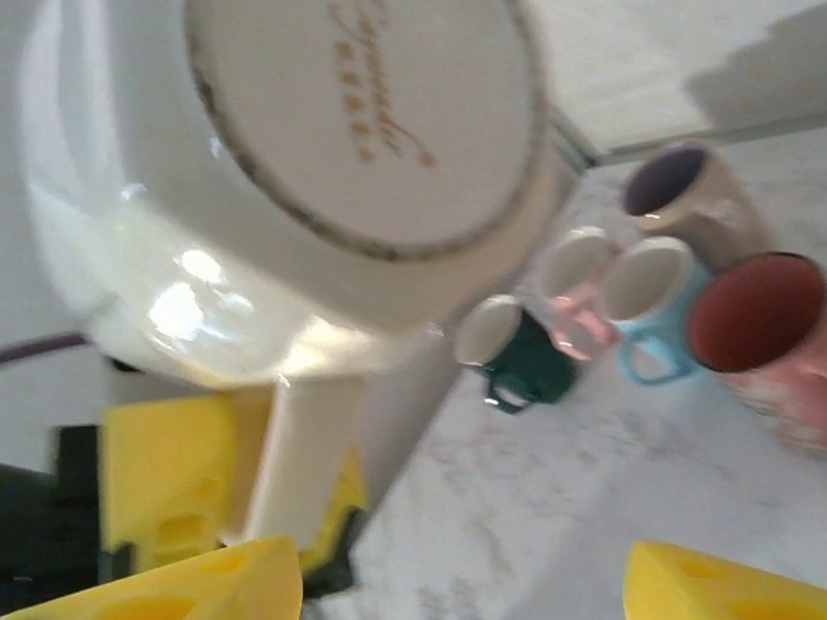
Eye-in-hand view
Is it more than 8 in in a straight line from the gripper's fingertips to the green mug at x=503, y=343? yes
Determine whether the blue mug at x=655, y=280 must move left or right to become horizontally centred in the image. left
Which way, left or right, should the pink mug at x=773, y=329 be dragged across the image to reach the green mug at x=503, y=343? left
